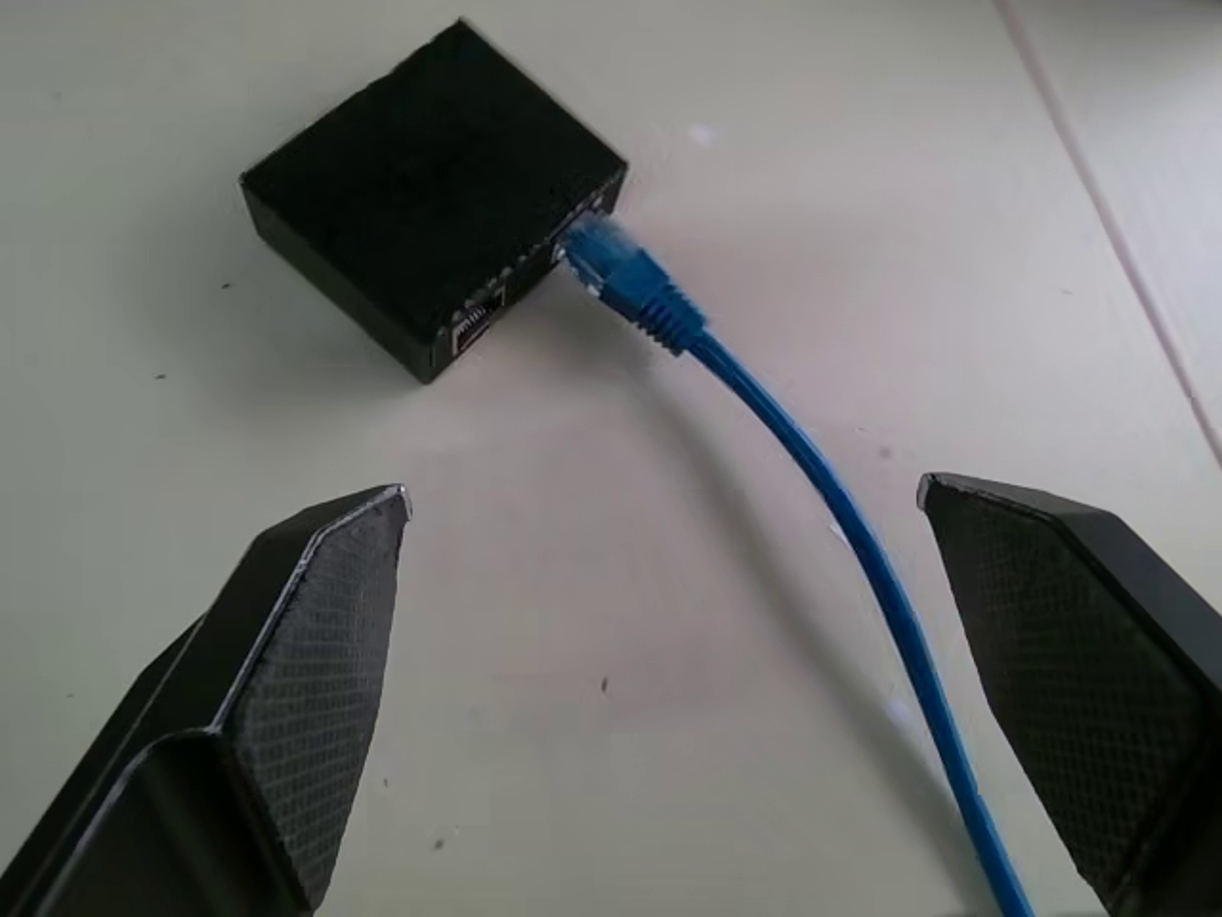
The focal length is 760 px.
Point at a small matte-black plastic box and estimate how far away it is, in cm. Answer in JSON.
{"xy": [430, 193], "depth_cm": 13.9}
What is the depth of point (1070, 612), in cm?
7.2
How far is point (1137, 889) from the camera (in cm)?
6.4
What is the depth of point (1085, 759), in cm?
7.0
